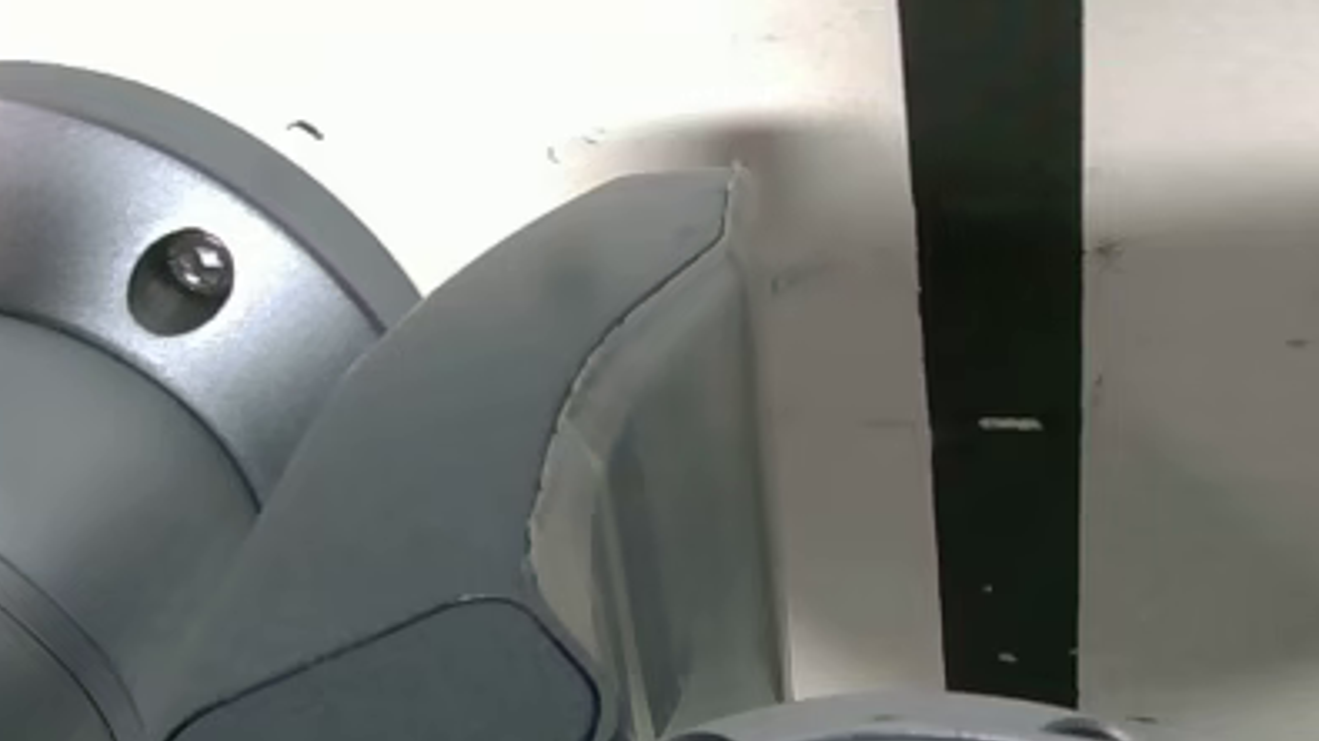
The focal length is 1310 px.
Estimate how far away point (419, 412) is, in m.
0.09
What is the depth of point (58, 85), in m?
0.16
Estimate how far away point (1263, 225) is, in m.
0.15
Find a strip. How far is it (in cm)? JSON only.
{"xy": [993, 238], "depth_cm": 15.8}
